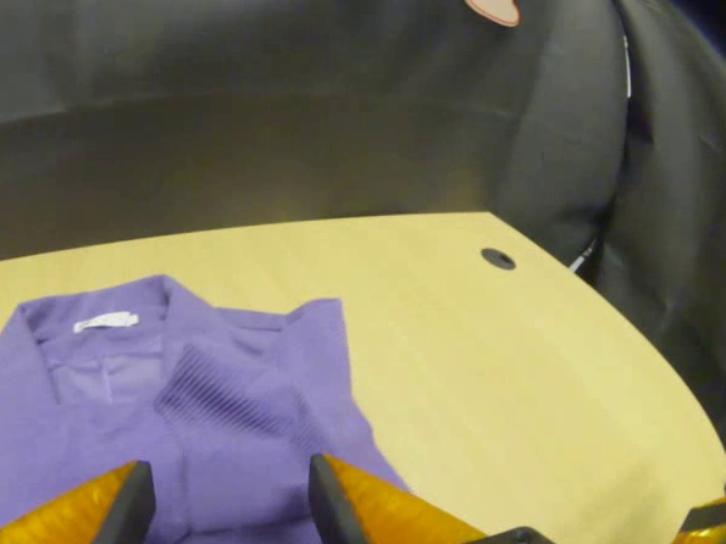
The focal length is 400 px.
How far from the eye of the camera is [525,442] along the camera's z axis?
0.924 ft

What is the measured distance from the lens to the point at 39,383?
0.628 ft

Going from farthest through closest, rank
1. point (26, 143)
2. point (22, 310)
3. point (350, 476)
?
point (26, 143)
point (22, 310)
point (350, 476)

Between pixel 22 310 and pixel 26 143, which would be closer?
pixel 22 310

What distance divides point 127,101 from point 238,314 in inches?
11.26

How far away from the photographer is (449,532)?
0.084 m

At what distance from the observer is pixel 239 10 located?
0.324 metres

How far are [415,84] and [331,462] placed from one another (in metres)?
0.519

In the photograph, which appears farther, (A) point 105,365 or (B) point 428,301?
(B) point 428,301

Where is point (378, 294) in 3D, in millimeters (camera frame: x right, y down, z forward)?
(17, 26, 412)

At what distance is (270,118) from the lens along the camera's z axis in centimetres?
42.2

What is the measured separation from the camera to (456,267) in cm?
50.4

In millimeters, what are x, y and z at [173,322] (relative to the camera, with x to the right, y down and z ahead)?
(-144, 44, 272)

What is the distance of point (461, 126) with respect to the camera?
56.4 centimetres

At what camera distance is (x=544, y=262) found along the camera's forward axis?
0.594 m

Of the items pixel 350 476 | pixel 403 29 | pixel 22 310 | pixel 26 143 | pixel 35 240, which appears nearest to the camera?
pixel 350 476

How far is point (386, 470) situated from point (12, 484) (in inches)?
9.33

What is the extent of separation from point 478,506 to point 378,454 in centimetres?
9.2

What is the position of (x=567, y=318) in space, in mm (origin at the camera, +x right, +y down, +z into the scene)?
(279, 59, 465)

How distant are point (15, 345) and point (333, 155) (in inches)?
17.23

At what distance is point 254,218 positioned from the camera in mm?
490

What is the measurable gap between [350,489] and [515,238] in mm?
618

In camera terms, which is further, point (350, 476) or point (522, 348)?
point (522, 348)
